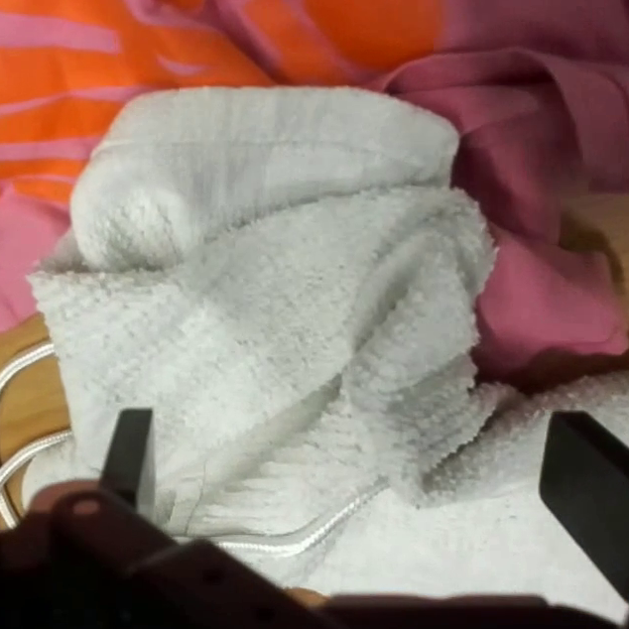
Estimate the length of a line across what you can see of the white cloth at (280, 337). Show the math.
Physical size ≈ 11.6 cm
Endpoints: (49, 329), (472, 345)
Size in pixels = √((472 - 49)² + (345 - 329)²) = 423 px
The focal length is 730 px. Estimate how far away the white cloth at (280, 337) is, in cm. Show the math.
Depth = focal length × physical size / size in pixels = 730 × 11.6 / 423 = 20.0 cm
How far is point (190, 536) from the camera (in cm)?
27.7
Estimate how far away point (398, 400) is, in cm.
17.8
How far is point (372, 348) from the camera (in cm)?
18.0
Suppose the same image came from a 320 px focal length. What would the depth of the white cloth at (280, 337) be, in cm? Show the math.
Depth = focal length × physical size / size in pixels = 320 × 11.6 / 423 = 8.8 cm
